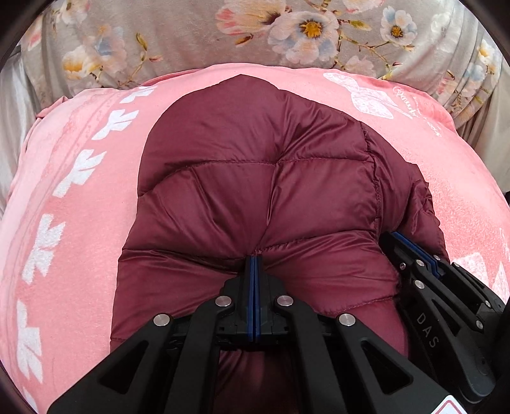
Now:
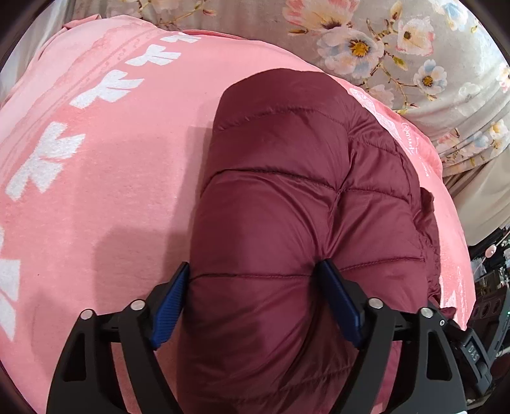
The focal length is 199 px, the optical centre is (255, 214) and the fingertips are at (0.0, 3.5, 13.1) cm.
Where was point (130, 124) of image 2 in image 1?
[94, 203]
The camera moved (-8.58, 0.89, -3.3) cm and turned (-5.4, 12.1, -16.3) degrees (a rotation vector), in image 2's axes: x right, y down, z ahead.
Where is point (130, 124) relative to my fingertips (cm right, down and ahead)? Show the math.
In image 1: (94, 203)
Lens distortion: too large to triangulate
Estimated depth ≈ 17.4 cm
Right of the camera ≈ -14.2 cm
Down from the camera ≈ -10.3 cm
From the fingertips = (right, down, depth) - fingertips = (-14.2, -10.3, 17.4) - (0.0, 3.5, 13.1) = (-14.2, -13.8, 4.3) cm
Between the fingers? no
